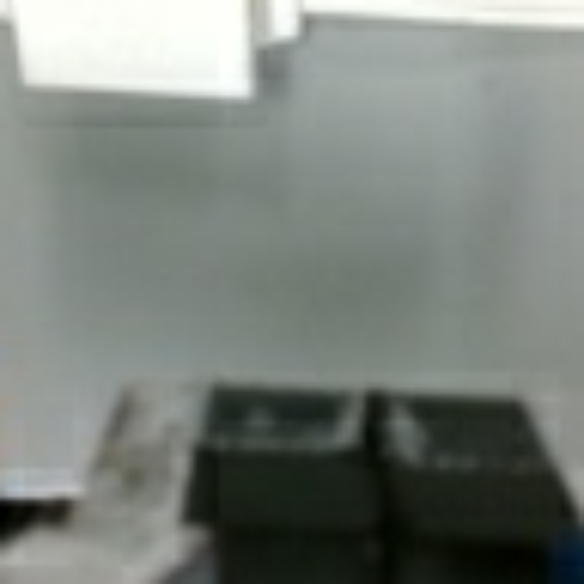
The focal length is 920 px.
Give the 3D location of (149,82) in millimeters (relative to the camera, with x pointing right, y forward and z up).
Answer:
(-26, 170, 38)

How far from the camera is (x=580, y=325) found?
213 millimetres

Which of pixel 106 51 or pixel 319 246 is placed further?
pixel 319 246

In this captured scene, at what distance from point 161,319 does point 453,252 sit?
7.0cm

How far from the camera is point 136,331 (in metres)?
0.218

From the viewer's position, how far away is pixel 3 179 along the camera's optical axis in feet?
0.674

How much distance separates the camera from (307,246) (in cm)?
20.9

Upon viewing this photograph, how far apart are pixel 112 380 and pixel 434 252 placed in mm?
83

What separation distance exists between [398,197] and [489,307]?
0.034m

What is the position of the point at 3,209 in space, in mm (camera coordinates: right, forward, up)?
(-64, 208, 18)

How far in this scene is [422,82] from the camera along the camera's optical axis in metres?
0.194

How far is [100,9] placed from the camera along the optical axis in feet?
0.543

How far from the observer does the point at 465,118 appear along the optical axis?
197mm

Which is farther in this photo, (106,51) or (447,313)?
(447,313)

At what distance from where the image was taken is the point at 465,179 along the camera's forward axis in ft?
0.661

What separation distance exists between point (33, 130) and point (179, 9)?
0.053 metres

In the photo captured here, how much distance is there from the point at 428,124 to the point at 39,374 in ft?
0.357

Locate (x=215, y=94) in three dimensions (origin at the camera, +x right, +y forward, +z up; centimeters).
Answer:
(-1.4, 16.9, 3.6)

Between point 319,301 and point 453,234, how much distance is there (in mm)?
34

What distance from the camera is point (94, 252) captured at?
21.1cm
